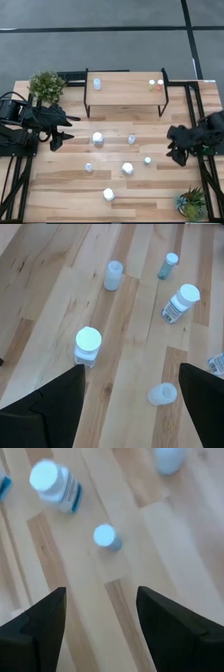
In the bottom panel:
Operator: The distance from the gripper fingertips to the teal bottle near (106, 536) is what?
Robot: It's 14 centimetres.
